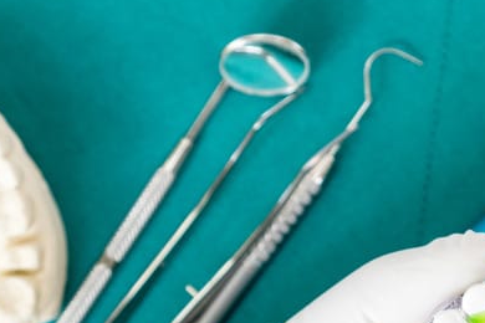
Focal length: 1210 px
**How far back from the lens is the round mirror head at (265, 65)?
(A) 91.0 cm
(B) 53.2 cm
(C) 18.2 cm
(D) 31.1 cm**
(D) 31.1 cm

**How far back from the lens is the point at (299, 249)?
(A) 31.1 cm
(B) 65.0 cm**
(A) 31.1 cm

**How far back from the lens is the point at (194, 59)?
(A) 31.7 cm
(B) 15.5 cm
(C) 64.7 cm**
(A) 31.7 cm

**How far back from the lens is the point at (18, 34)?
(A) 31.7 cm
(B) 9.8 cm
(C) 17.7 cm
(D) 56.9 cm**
(A) 31.7 cm

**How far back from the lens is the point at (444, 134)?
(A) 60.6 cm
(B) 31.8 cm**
(B) 31.8 cm

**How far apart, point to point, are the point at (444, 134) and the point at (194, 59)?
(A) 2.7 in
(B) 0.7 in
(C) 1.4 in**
(A) 2.7 in

